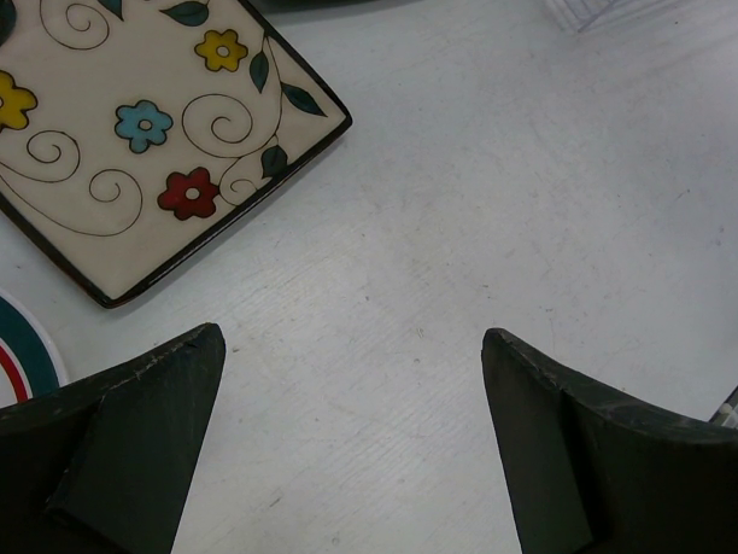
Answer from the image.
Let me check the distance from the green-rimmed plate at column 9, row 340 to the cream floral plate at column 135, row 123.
Approx. 15 cm
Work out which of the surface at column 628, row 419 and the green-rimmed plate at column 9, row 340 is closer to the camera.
The surface at column 628, row 419
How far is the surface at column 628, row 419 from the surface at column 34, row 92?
Approx. 36 cm
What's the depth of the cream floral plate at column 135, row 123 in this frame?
Approx. 31 cm
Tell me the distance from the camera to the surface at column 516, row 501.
Approx. 11 cm
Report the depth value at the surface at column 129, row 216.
Approx. 29 cm
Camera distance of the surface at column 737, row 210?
Approx. 46 cm
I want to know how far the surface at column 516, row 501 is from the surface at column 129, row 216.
Approx. 27 cm
